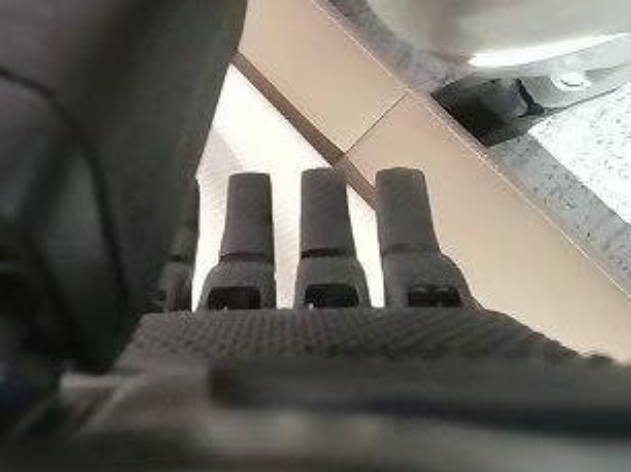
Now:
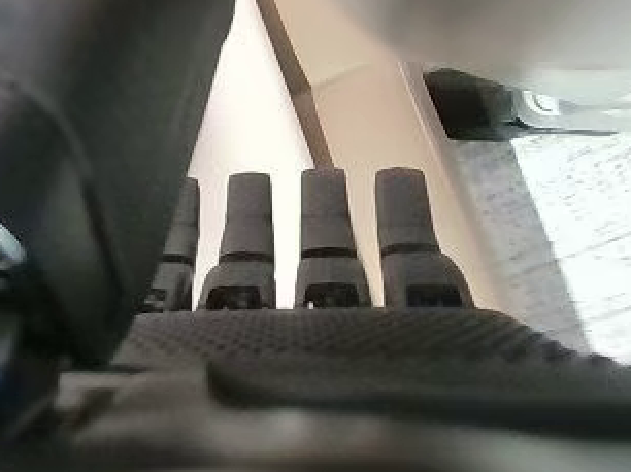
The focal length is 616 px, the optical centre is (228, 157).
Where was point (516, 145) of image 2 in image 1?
[535, 133]
